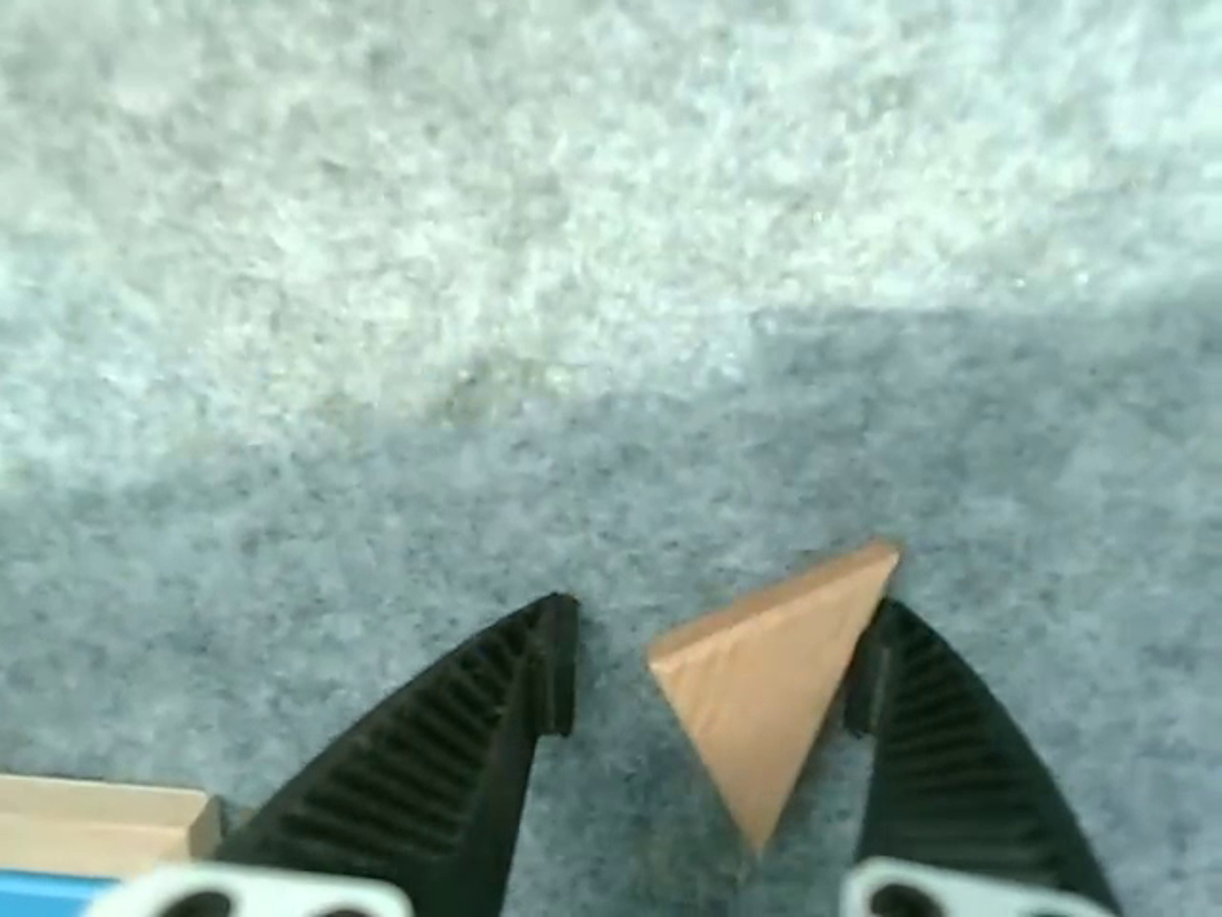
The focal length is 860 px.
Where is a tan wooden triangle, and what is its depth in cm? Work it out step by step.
Location: (749, 673)
Edges: (674, 630), (832, 703)
Span in pixels = √((832 − 674)² + (703 − 630)²) = 174 px
Physical span ≈ 2.1 cm
Distance from the camera = focal length × physical span ÷ span in pixels = 860 × 2.1 ÷ 174 = 10.4 cm
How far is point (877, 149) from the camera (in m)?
0.09
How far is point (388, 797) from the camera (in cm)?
8.5
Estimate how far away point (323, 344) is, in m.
0.10
